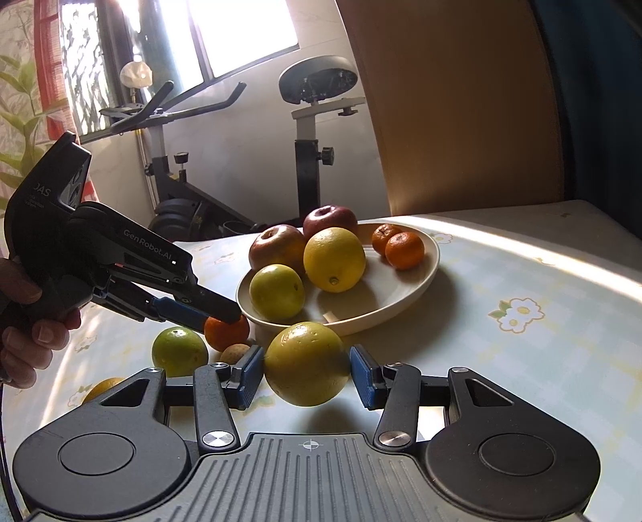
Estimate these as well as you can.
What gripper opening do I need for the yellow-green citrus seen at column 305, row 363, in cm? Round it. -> 4
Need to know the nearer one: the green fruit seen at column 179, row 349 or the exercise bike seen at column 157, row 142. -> green fruit
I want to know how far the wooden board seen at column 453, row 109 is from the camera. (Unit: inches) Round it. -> 14
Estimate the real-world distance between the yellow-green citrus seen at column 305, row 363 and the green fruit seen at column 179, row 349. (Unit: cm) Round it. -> 13
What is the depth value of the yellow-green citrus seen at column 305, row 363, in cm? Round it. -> 12
